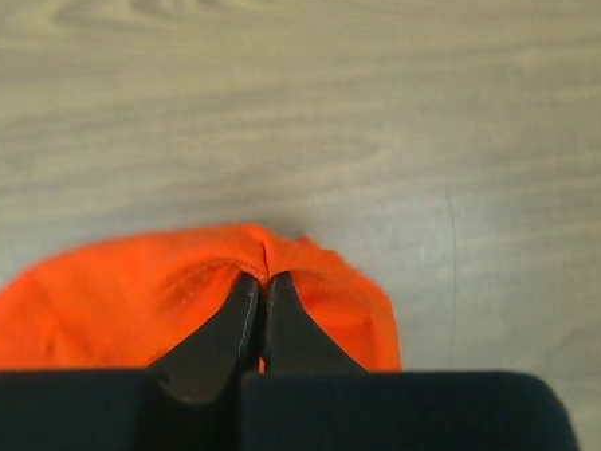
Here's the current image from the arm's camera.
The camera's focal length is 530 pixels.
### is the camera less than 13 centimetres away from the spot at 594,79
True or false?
false

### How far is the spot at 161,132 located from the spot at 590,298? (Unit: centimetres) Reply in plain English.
A straight line from the spot at 161,132 to the spot at 590,298 would be 19.9 centimetres long.

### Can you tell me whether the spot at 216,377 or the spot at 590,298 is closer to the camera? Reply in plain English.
Weighing the spot at 216,377 against the spot at 590,298 for camera distance, the nearer is the spot at 216,377.

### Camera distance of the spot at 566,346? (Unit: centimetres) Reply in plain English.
Relative to the camera, the spot at 566,346 sits at a depth of 22.9 centimetres.

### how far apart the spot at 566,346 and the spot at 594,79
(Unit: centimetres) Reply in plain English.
Measured in 3D, the distance from the spot at 566,346 to the spot at 594,79 is 11.8 centimetres.

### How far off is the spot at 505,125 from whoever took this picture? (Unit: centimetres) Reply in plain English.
The spot at 505,125 sits 23.1 centimetres from the camera.

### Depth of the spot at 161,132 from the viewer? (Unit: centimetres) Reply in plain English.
The camera's distance to the spot at 161,132 comes out to 22.6 centimetres.

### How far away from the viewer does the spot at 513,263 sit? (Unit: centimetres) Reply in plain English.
The distance between the lens and the spot at 513,263 is 22.9 centimetres.

